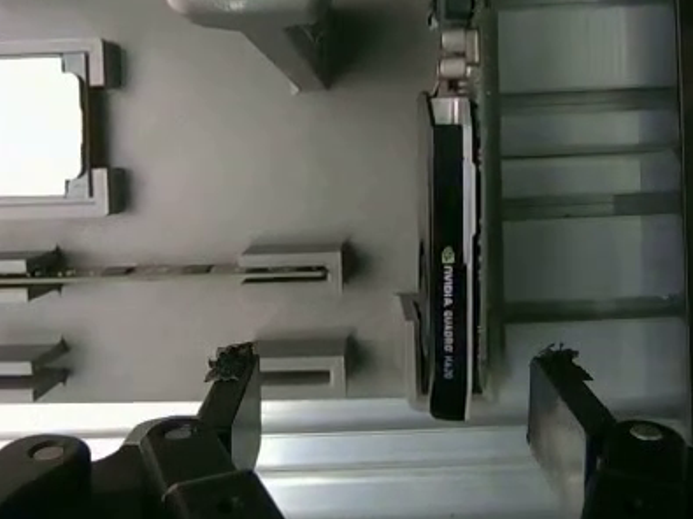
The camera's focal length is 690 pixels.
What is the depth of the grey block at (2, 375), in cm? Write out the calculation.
True size ≈ 2.1 cm
Edge pixels: (1, 345), (4, 403)
Apparent size = √((4 - 1)² + (403 - 345)²) = 58 px
Depth = focal length × true size / apparent size = 690 × 2.1 / 58 = 25.0 cm
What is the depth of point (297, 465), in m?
0.268
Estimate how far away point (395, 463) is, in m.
0.266
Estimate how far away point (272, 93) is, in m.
0.259
